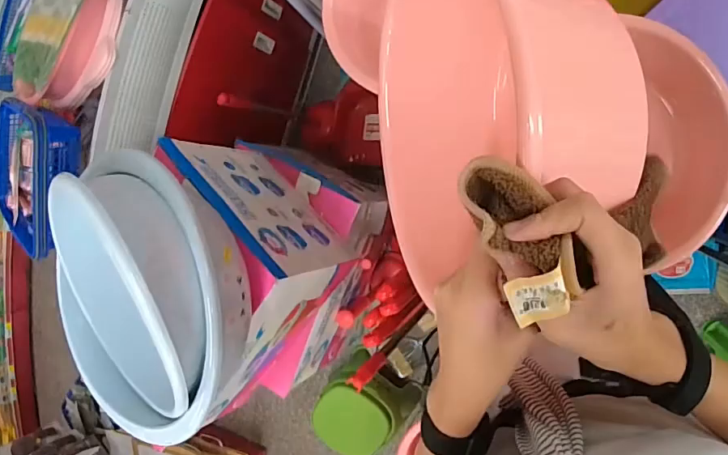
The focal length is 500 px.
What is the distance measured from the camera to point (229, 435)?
1.530 meters

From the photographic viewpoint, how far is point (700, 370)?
0.249 metres

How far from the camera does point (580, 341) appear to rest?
0.253m

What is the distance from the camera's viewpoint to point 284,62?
1.291 meters

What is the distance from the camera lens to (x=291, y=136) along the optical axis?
4.748 feet

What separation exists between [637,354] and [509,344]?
0.083m

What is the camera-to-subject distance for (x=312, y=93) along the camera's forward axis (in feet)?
5.038

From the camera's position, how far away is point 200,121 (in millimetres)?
982

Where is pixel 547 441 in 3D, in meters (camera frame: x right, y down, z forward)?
(0.116, 0.141, 0.287)

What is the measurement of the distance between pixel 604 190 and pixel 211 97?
2.856 feet

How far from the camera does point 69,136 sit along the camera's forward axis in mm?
748

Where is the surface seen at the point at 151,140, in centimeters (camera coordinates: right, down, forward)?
(-43.9, -17.6, 94.2)

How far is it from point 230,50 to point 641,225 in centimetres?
95.6

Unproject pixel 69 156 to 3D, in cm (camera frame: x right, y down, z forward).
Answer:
(-52.5, -12.2, 76.0)

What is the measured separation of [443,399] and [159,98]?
86.7 cm

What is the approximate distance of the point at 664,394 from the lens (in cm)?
25.8
